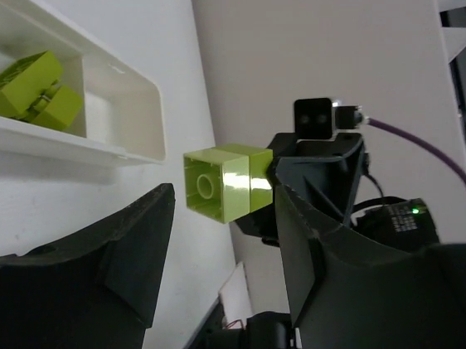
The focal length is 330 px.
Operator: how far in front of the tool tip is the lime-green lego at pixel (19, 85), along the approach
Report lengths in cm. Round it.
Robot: 9 centimeters.
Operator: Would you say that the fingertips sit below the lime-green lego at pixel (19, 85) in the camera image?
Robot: Yes.
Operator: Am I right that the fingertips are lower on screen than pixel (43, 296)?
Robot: No.
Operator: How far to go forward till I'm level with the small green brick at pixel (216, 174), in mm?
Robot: 15 millimeters.
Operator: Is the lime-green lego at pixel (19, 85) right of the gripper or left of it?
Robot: Left.
